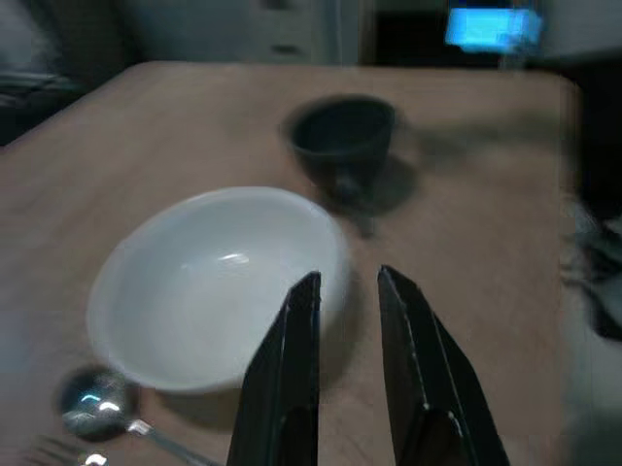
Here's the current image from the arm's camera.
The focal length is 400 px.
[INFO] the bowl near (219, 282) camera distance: 0.29m
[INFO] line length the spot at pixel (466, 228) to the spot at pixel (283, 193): 0.15m
